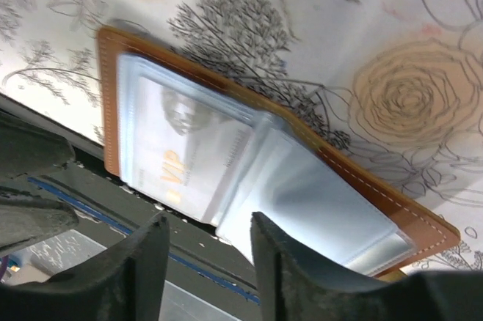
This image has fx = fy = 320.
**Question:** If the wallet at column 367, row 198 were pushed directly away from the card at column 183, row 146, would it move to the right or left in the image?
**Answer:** right

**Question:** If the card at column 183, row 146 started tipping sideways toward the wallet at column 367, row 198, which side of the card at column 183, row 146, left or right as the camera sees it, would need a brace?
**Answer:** right

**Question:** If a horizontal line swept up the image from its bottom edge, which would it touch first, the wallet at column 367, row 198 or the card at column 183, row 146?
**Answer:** the wallet

